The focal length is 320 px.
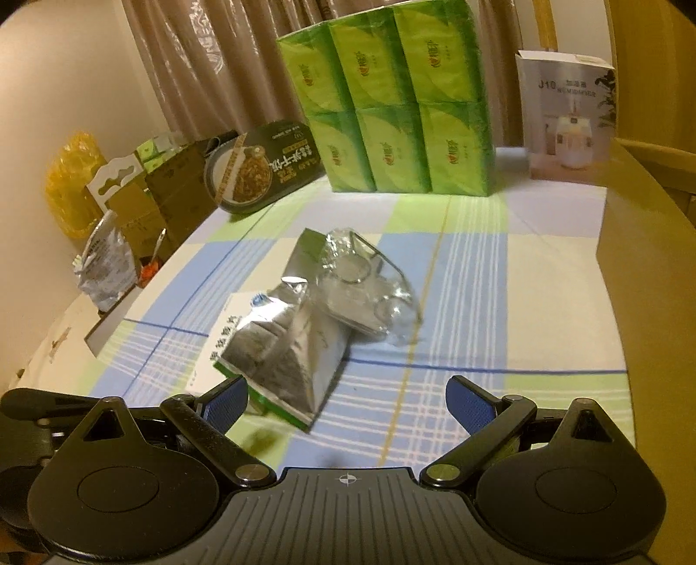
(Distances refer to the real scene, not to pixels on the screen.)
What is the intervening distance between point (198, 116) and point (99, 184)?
0.70 meters

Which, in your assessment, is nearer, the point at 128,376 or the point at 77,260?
the point at 128,376

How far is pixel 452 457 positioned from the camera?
0.199 feet

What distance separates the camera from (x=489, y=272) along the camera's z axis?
0.29 meters

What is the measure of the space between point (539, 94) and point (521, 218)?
178mm

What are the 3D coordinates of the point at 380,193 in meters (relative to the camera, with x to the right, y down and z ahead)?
(0.049, -0.157, 0.452)

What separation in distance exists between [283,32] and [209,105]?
23.36 inches

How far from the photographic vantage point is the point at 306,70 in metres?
0.35

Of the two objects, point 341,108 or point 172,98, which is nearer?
point 341,108

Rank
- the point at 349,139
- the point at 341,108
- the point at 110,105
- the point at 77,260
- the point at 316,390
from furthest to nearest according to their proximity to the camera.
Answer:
the point at 110,105 → the point at 77,260 → the point at 349,139 → the point at 341,108 → the point at 316,390

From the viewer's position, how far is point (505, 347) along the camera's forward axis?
0.746 ft

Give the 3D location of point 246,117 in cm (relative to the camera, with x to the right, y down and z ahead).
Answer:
(-48.6, -89.3, 134.0)

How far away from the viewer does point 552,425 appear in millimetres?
72

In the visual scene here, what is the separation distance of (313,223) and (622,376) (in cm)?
39.8

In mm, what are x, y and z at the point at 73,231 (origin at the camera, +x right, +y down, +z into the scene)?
(-1223, -313, 1051)

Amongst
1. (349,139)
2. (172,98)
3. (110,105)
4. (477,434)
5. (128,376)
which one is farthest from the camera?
(172,98)

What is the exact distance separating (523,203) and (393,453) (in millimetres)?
333

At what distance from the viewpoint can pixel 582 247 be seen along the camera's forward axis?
0.900 ft

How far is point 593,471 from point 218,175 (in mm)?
544

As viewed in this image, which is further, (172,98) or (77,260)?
(172,98)

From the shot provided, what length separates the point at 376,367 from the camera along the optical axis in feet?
0.82

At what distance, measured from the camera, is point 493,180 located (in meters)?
0.39

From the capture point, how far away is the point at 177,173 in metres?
1.03
